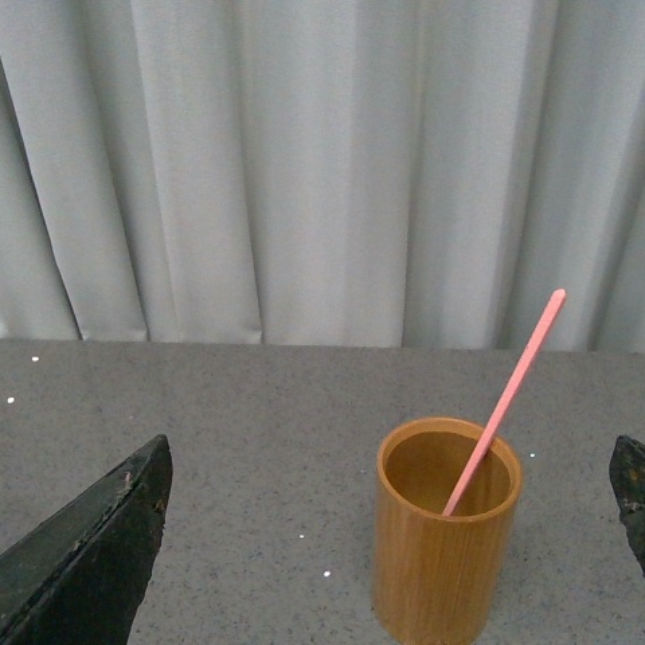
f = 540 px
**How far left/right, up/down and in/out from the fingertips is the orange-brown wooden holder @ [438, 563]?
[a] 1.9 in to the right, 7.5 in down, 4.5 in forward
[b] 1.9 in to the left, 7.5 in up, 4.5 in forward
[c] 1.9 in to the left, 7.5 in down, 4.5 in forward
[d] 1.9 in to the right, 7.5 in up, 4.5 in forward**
a

